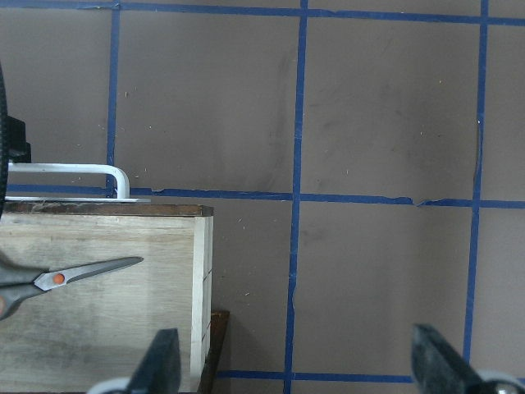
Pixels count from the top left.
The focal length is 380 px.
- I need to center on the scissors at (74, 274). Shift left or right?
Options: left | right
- left
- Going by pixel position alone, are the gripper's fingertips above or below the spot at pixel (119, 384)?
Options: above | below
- above
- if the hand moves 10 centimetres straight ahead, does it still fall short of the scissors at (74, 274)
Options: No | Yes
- Yes
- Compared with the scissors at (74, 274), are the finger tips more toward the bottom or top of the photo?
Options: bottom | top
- bottom
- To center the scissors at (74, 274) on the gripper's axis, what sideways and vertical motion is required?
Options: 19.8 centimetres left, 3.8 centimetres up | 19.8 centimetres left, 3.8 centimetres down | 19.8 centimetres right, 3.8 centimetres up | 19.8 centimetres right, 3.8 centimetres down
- 19.8 centimetres left, 3.8 centimetres down
